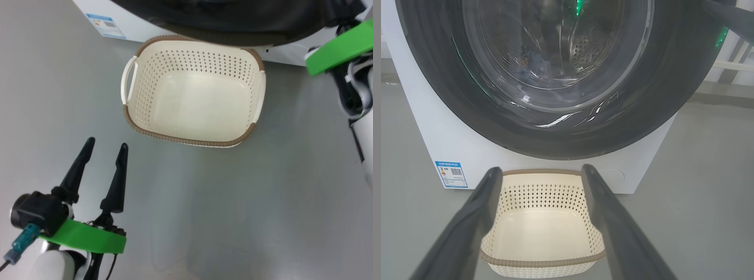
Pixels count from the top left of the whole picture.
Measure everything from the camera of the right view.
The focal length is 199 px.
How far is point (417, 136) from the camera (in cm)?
74.9
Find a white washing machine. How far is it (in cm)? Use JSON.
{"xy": [421, 128], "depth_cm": 44.0}
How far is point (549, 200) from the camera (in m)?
0.540
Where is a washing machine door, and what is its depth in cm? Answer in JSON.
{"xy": [449, 87], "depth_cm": 35.0}
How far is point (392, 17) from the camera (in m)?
0.306
